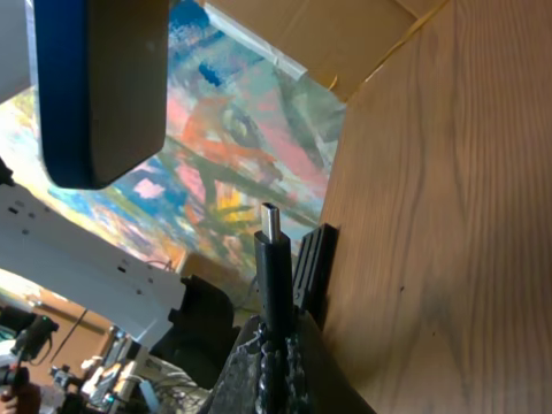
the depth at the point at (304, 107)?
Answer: 84.5 cm or so.
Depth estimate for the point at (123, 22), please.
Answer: Roughly 6.2 cm.
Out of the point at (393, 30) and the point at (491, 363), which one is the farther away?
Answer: The point at (393, 30) sits farther back.
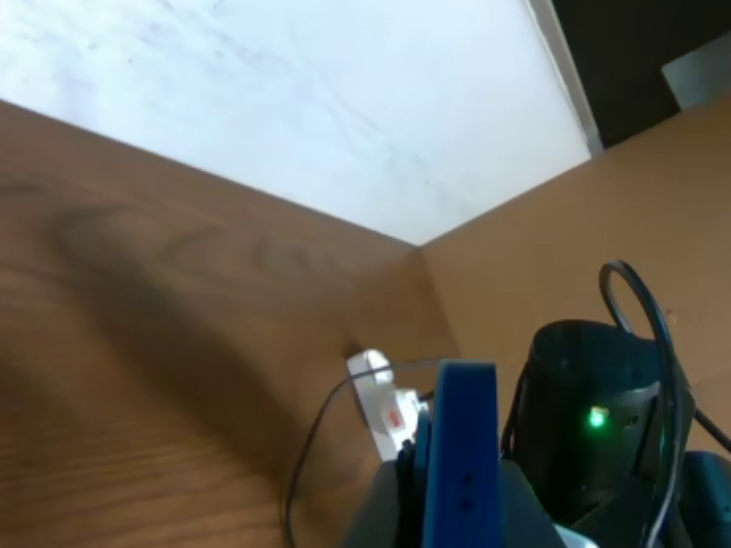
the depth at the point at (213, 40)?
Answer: 49.9 cm or so.
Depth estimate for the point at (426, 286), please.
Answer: Roughly 114.2 cm.
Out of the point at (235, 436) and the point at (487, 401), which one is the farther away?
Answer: The point at (235, 436) sits farther back.
